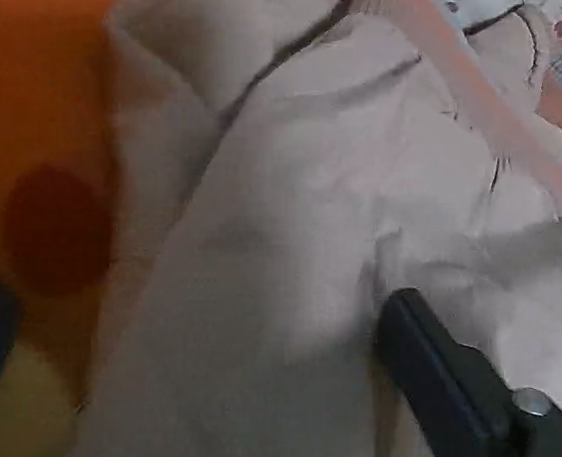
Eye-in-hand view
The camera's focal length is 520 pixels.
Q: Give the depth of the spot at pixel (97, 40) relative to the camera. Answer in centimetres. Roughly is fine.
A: 14 cm
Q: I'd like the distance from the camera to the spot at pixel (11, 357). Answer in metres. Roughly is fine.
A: 0.10 m
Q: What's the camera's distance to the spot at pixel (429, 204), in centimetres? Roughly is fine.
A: 15 cm
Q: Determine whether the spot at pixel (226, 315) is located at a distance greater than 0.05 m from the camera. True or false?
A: true
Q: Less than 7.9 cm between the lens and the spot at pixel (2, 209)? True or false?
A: false
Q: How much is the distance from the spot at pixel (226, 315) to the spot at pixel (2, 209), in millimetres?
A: 60 mm
